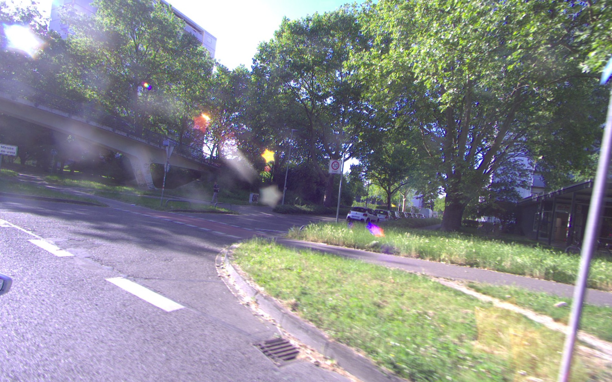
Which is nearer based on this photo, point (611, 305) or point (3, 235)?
point (611, 305)

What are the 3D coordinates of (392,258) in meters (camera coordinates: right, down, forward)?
(2.37, 1.58, 8.76)

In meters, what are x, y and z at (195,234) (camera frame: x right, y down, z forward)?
(-3.33, 1.01, 9.39)

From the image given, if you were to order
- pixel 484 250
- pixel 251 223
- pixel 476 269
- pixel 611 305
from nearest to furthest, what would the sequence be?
pixel 611 305, pixel 476 269, pixel 484 250, pixel 251 223

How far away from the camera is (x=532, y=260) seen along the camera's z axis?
8.15 meters

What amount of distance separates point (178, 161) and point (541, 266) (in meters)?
33.7

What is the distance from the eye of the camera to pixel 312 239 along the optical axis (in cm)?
1112

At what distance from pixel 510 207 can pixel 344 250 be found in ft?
116

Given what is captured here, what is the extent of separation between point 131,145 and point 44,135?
2061 centimetres

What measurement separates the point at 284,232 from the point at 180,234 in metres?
5.11

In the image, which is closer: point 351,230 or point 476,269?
point 476,269

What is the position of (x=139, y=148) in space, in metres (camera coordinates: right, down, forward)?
(-16.15, -4.77, 30.25)

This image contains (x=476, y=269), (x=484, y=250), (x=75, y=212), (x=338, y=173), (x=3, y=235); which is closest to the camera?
(x=3, y=235)

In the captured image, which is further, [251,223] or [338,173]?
[251,223]

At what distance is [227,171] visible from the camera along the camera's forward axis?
3709 centimetres

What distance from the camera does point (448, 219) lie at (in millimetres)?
20976

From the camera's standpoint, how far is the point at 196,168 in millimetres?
36716

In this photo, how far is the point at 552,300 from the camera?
214 inches

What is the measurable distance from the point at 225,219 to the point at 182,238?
7156 millimetres

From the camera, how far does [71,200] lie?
44.7ft

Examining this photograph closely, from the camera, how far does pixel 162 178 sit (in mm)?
37583

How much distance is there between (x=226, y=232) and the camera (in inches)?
422

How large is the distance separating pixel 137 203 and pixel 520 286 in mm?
17089
